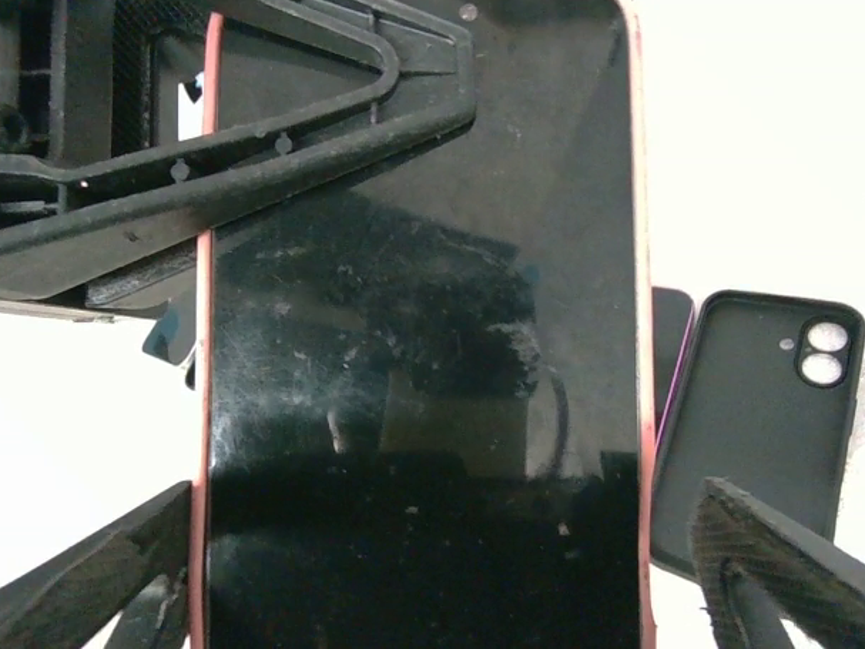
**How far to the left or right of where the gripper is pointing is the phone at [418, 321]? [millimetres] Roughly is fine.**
5 millimeters left to line up with the phone at [418, 321].

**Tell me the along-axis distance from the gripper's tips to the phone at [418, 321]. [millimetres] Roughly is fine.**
That'd be 10 millimeters.

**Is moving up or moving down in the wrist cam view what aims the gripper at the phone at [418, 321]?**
It has to go up to point at the phone at [418, 321].

